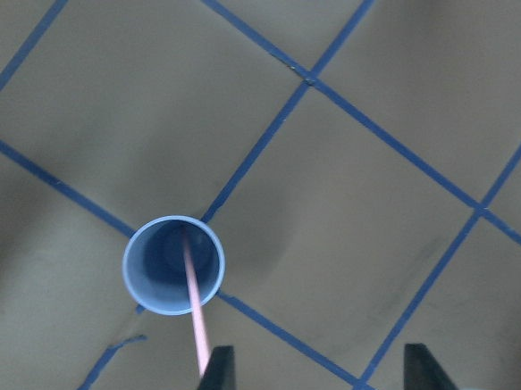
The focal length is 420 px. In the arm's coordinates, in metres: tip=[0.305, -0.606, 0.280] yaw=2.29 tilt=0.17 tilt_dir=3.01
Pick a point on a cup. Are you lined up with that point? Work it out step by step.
Cup: at (154, 262)
Where the gripper would land: (265, 269)
Offset right in the picture ≈ -0.109 m
Offset up in the picture ≈ 0.015 m
Picture right, in the arm's axes = (cos(yaw), sin(yaw)) = (cos(2.29), sin(2.29)) = (-0.659, 0.752)
Picture up, in the arm's axes = (-sin(yaw), cos(yaw)) = (-0.752, -0.659)
Move = offset right × picture right + offset up × picture up = -0.109 × (-0.659, 0.752) + 0.015 × (-0.752, -0.659) = (0.061, -0.092) m
Goal = tip + move = (0.305, -0.606) + (0.061, -0.092) = (0.366, -0.698) m
Length of the move = √(0.061² + (-0.092)²) = 0.110 m
Lined up (within 0.02 m)? 0.110 ≥ 0.02, so no
